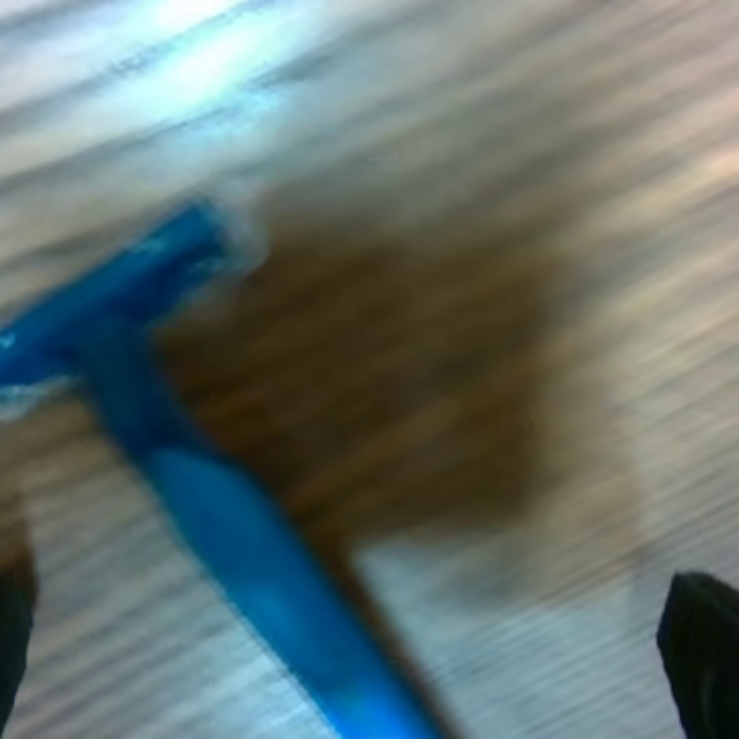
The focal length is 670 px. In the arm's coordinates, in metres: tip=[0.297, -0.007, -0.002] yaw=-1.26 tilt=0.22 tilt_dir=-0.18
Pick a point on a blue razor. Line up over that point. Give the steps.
Blue razor: pixel (79, 339)
Going straight down, the gripper lands at: (333, 611)
Gap right in the image ≈ -0.032 m
Gap up in the image ≈ 0.040 m
Image right, in the arm's axes = (cos(yaw), sin(yaw)) = (cos(-1.26), sin(-1.26)) = (0.306, -0.952)
Image up, in the arm's axes = (-sin(yaw), cos(yaw)) = (0.952, 0.306)
Move = gap right × image right + gap up × image up = -0.032 × (0.306, -0.952) + 0.040 × (0.952, 0.306) = (0.028, 0.043) m
Goal = tip + move = (0.297, -0.007) + (0.028, 0.043) = (0.325, 0.036) m
Distance to move = √(0.028² + 0.043²) = 0.051 m
Lined up before moving (within 0.02 m)? 0.051 ≥ 0.02, so no
